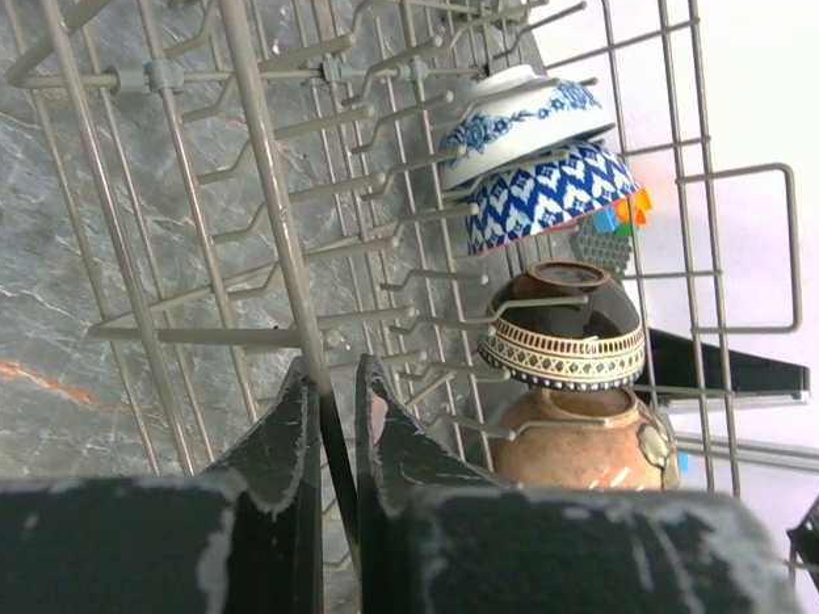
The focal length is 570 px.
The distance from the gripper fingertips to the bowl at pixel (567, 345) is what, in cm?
The Euclidean distance from the gripper fingertips to the bowl at pixel (567, 345) is 24.3 cm.
